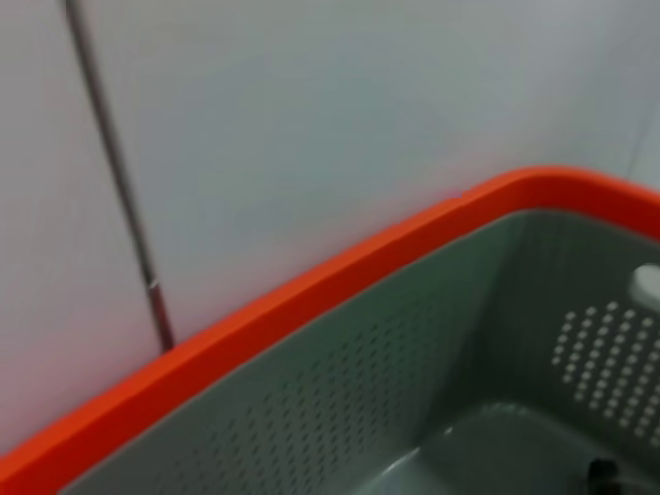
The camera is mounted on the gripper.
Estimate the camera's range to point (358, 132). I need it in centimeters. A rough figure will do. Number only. 27
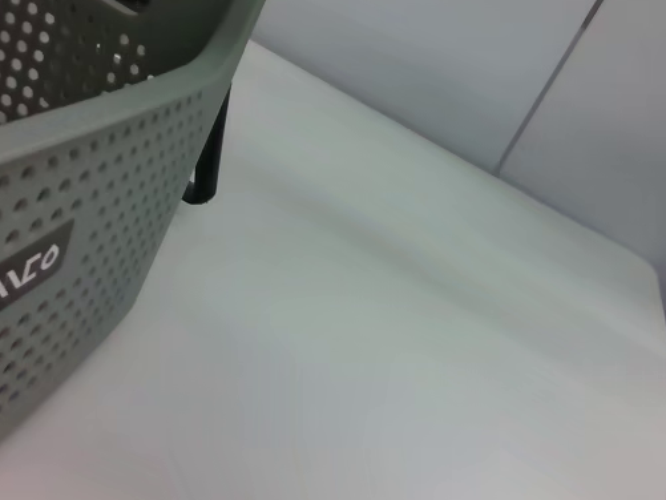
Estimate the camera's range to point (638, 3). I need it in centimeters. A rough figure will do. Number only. 79
